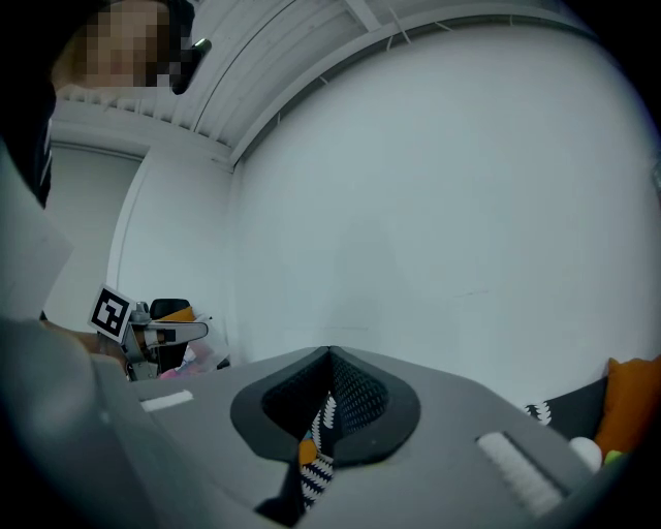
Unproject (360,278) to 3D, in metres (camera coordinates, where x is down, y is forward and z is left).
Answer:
(0.047, 0.555, -0.112)

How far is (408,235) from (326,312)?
0.429 m

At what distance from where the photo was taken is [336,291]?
614mm

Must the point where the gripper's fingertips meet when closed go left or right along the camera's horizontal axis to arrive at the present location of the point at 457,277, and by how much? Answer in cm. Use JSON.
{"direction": "right", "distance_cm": 36.6}

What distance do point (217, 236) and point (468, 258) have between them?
1.843 meters

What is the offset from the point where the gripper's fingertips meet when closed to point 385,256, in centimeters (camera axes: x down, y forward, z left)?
(-8.2, 40.2, -19.6)

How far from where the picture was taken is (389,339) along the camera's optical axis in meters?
0.462

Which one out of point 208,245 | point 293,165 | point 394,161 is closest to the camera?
point 394,161

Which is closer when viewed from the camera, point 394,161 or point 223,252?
point 394,161

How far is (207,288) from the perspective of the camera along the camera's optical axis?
118.0 cm

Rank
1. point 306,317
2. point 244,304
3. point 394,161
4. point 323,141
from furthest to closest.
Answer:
1. point 244,304
2. point 323,141
3. point 306,317
4. point 394,161

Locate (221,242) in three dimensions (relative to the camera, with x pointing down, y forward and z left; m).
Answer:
(-0.234, 1.377, 1.094)

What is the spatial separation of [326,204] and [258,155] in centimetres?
134.2

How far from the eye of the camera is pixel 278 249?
2.917 ft

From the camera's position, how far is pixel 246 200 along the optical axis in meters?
1.325

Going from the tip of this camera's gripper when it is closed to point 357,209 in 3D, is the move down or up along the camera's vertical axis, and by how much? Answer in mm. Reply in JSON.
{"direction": "up", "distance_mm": 279}

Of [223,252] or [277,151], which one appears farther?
[223,252]

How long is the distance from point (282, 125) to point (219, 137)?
0.936 m

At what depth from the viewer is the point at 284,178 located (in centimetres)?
96.5

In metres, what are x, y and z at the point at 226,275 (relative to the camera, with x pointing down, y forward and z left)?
(0.093, 1.301, 0.967)

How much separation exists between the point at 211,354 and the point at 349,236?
1.062m

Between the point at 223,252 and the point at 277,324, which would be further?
the point at 223,252

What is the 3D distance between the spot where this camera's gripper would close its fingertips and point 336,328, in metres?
0.526

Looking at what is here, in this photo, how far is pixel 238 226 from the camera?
53.26 inches

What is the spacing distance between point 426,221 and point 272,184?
1.075 metres

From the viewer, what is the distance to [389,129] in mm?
537

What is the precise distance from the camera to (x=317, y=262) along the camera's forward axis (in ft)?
2.265
